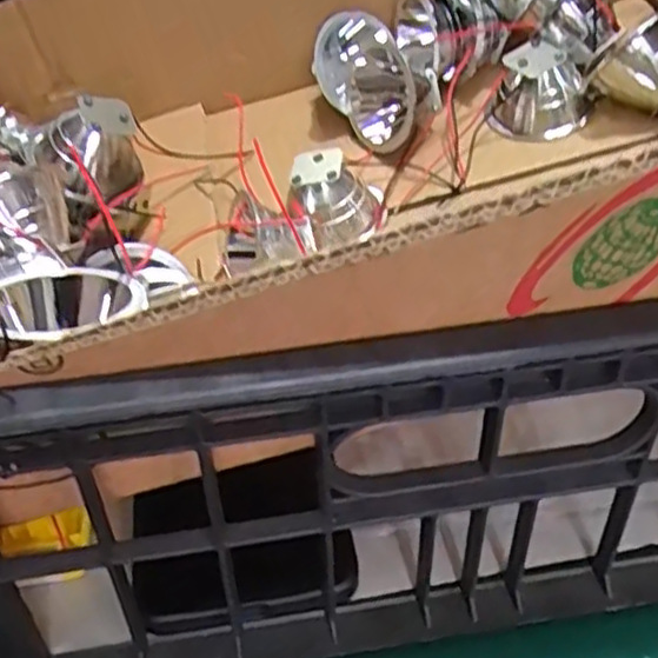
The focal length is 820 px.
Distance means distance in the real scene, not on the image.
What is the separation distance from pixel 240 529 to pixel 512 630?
106mm

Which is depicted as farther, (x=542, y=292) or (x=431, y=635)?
(x=431, y=635)

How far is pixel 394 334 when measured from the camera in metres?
0.207

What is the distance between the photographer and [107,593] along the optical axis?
0.994 ft

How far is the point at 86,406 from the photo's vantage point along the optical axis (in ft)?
0.628

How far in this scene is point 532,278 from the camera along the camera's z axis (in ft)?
0.653

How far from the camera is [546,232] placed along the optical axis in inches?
7.35

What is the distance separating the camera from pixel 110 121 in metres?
0.298

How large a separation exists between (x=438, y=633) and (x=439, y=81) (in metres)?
0.215

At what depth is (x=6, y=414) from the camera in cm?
19.0

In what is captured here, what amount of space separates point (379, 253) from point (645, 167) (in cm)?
6.0

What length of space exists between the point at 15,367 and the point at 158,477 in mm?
70

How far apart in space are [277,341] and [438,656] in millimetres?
145

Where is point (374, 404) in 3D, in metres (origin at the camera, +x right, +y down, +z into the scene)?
(0.012, 0.020, 0.214)

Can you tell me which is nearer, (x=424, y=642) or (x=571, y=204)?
(x=571, y=204)

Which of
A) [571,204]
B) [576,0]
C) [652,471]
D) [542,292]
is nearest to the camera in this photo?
[571,204]

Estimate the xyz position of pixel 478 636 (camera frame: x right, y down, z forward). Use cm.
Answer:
(5.1, 10.5, 28.5)

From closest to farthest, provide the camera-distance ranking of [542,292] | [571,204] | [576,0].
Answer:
[571,204] < [542,292] < [576,0]

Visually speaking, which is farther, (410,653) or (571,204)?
(410,653)

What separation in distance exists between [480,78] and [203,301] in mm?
209

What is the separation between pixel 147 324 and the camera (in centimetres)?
18.8

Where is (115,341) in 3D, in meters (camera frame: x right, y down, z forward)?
(-0.050, 0.003, 0.191)

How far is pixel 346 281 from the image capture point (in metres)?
0.187
